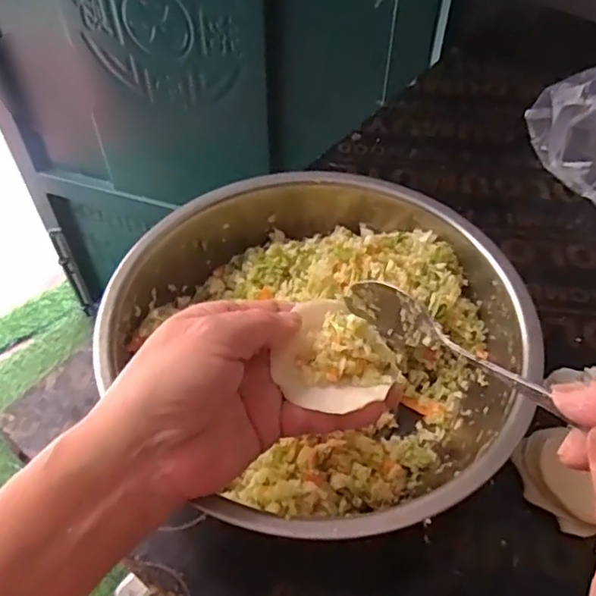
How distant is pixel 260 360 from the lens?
0.995ft

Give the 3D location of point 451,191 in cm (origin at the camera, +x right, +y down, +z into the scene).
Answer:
(13.9, -9.6, 53.2)

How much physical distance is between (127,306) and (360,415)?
164mm

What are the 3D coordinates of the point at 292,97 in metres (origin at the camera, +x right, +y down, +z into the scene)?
(-0.007, -0.261, 0.765)

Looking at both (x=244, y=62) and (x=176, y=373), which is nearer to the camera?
(x=176, y=373)

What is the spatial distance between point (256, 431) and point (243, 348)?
4.7 cm

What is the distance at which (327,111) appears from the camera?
765mm

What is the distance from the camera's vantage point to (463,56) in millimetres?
676

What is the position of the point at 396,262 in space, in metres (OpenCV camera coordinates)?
(0.066, -0.024, 0.394)

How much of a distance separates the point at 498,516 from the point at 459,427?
0.185 ft

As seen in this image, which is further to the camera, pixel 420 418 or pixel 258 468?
pixel 420 418

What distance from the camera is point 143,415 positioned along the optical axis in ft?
0.794

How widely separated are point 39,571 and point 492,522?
251mm

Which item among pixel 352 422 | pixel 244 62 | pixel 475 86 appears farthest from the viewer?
pixel 244 62

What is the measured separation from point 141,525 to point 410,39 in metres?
0.593

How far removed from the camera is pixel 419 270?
38.7 centimetres

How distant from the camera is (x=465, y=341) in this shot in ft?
1.246

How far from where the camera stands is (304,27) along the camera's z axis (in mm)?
698

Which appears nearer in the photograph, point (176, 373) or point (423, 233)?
point (176, 373)

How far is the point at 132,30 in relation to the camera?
77.2cm

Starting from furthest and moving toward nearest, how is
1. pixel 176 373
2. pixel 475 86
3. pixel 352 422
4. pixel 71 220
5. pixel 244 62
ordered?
pixel 71 220
pixel 244 62
pixel 475 86
pixel 352 422
pixel 176 373

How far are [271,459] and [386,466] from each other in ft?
0.223

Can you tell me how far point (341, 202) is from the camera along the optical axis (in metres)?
0.464
